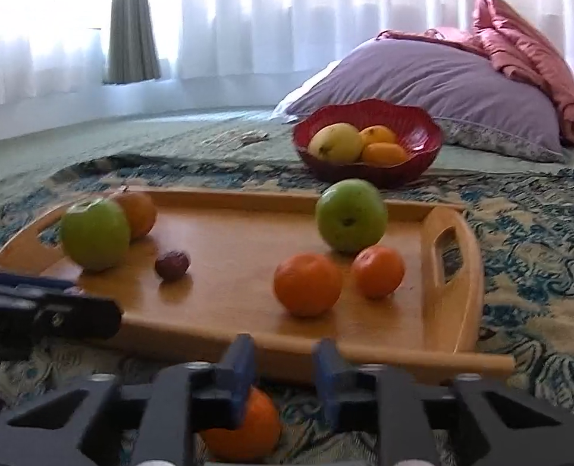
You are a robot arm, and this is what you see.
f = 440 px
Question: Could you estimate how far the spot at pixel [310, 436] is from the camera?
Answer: As far as I can tell, the spot at pixel [310, 436] is 18.3 cm from the camera.

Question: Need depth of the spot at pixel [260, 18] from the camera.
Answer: The spot at pixel [260, 18] appears at a camera distance of 163.9 cm.

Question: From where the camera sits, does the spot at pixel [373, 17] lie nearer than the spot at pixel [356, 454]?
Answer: No.

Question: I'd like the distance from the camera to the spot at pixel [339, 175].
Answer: The camera is separated from the spot at pixel [339, 175] by 56.6 cm.

